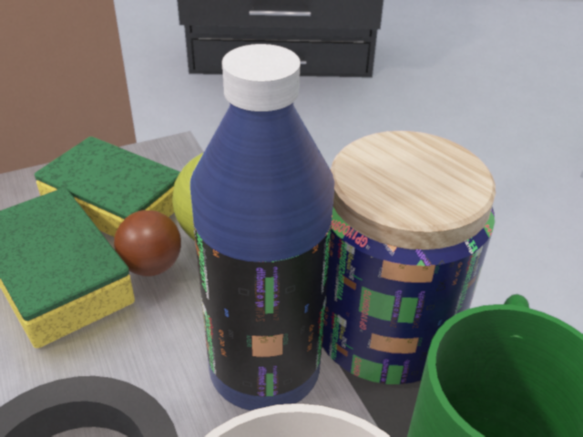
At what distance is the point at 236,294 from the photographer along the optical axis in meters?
0.295

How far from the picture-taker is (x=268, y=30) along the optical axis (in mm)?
2114

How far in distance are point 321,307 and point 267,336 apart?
0.032 metres

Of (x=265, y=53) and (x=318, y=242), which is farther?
(x=318, y=242)

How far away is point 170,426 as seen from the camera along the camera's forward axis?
0.319 m

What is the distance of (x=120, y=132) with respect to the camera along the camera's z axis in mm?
794

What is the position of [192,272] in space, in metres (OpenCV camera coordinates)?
(-0.066, 0.036, 0.433)

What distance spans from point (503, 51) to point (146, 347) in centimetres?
230.9

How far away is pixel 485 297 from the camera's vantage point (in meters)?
1.472

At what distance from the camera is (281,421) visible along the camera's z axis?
230mm

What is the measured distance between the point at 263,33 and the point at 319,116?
1.122 ft

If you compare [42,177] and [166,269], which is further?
[42,177]

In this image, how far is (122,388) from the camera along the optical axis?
1.100ft

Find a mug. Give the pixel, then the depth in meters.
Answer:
(502,375), 0.306 meters

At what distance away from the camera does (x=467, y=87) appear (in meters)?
2.197

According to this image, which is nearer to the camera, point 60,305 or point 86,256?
point 60,305

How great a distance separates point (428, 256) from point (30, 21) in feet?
1.732

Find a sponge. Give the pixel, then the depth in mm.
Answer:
(109, 182), 457 mm

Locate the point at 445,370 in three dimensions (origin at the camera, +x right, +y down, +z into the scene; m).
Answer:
(0.070, 0.069, 0.297)
